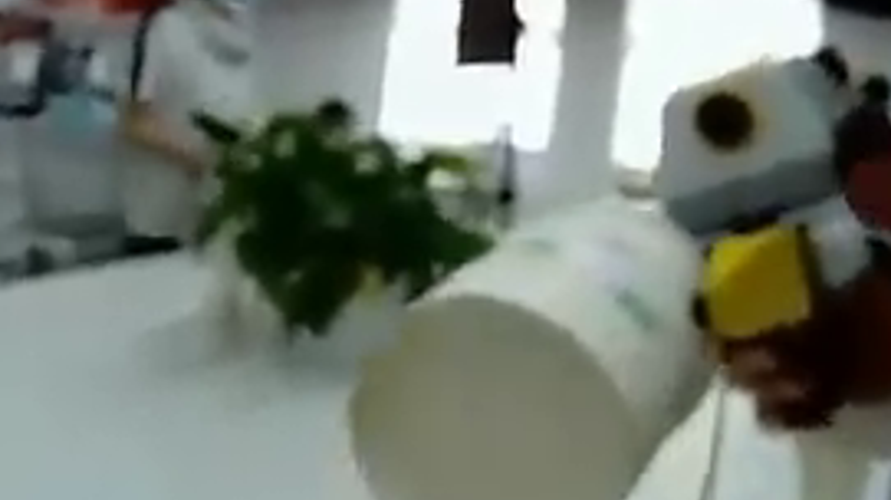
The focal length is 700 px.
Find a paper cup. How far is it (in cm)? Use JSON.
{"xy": [527, 393], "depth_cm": 11.7}
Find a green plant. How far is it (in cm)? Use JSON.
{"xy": [330, 215], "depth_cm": 75.8}
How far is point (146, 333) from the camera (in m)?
0.917
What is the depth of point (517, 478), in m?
0.119
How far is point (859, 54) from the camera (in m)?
4.263
